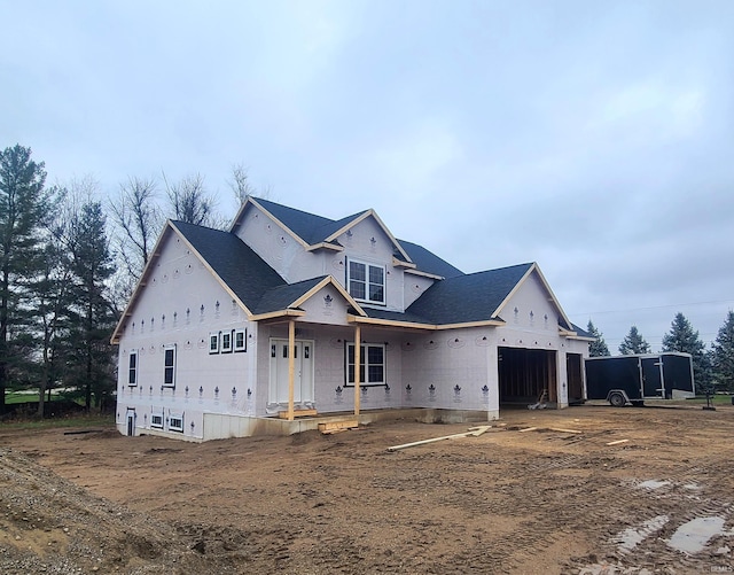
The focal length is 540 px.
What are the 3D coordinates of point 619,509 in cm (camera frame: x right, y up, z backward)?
(318, -278, -681)

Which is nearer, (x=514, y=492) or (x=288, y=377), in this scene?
(x=514, y=492)

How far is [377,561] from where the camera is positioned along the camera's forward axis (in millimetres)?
5086

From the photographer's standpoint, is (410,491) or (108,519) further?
(410,491)

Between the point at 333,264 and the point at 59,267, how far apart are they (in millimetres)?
20534

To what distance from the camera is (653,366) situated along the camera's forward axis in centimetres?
2217

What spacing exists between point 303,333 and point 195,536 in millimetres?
10982

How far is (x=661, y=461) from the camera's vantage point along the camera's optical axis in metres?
9.96

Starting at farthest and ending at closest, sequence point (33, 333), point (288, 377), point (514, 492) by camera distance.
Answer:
1. point (33, 333)
2. point (288, 377)
3. point (514, 492)

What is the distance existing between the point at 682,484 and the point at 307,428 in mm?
8930

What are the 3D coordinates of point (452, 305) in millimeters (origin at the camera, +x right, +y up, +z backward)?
(3128, -672, -19812)

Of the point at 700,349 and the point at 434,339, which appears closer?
the point at 434,339

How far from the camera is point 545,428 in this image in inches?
585

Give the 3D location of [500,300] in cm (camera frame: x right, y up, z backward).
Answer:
(454, -43, -1841)

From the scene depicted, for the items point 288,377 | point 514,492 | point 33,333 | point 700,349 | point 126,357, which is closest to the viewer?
point 514,492

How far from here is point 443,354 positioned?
62.5 feet

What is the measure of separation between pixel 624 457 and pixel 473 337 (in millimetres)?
8003

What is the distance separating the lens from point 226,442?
1480 centimetres

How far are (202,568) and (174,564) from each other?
312 millimetres

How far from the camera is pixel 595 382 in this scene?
24.3 meters

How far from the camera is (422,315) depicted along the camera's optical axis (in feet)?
66.5

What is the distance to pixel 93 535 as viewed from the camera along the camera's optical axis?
432cm

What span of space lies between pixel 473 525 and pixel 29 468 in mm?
4841
